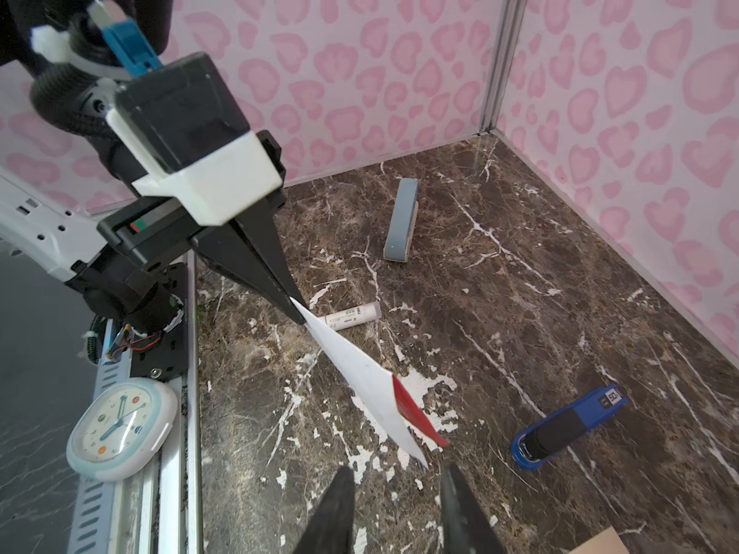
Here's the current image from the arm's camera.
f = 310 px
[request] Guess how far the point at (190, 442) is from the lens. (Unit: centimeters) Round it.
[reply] approximately 41cm
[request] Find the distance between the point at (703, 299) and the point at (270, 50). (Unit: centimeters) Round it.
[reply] approximately 82cm
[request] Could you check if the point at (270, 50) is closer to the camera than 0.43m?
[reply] no
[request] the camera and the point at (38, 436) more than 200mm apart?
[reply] yes
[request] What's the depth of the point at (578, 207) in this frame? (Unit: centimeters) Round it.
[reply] approximately 60cm
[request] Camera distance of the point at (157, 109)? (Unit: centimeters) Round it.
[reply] approximately 10cm
